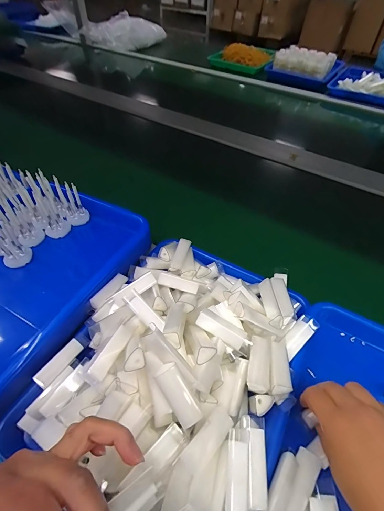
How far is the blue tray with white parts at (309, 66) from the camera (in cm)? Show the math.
Endpoints: (275, 53), (343, 67)
Real size ~ 28.2 cm
Size in pixels = sqrt((343 - 275)**2 + (67 - 53)**2) = 69 px
Focal length ~ 270 px
Depth = focal length * real size / size in pixels = 270 * 28.2 / 69 = 110.3 cm
